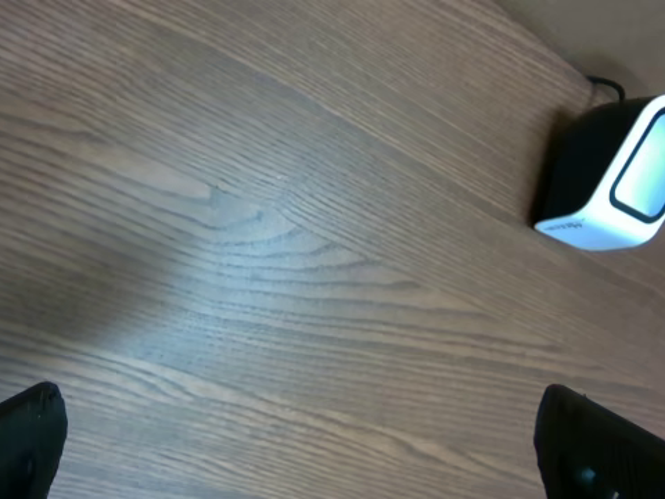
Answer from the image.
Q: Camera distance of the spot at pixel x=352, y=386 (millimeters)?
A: It's 353 millimeters away.
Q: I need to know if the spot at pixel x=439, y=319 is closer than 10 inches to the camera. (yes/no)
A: No.
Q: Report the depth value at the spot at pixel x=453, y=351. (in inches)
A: Around 15.6 inches.
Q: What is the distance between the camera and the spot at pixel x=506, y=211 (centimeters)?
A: Maybe 41.8 centimeters.
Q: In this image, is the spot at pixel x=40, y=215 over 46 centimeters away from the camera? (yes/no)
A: No.
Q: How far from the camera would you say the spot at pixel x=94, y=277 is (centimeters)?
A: Its depth is about 26.7 centimeters.
